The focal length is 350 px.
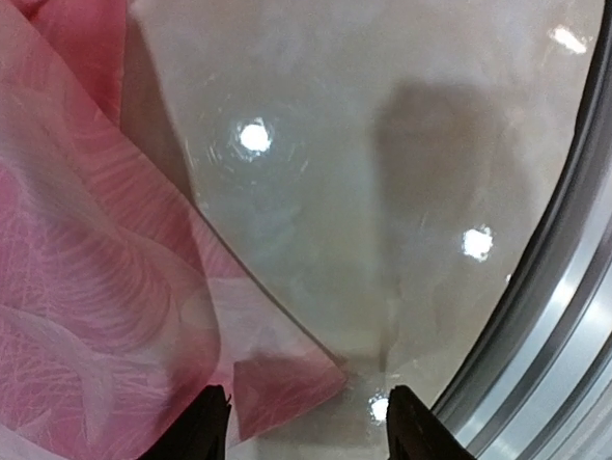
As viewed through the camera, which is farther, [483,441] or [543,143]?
[483,441]

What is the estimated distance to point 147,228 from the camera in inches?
3.58

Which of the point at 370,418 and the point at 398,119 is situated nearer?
the point at 398,119

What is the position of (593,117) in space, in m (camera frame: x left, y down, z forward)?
(-0.088, -0.034, 0.079)

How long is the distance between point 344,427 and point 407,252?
0.07 meters

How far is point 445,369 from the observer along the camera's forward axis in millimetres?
102

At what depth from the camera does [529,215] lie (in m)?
0.09

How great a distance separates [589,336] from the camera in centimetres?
9.4

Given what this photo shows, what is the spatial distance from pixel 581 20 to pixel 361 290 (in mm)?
110

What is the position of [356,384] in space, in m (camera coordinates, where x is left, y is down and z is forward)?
(-0.016, 0.050, 0.106)

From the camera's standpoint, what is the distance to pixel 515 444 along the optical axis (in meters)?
0.11

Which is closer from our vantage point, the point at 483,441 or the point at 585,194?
the point at 585,194

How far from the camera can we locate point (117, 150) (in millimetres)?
87

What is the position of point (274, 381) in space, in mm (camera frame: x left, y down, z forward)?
(10, 49, 106)

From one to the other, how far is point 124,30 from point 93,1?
0.01 metres

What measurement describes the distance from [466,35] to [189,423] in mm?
121

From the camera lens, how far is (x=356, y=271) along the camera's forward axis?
0.10 m

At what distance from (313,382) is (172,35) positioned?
114 mm

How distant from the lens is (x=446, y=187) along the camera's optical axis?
90 mm

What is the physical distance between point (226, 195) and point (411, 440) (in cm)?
8.0

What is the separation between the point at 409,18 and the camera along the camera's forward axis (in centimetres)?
8.0
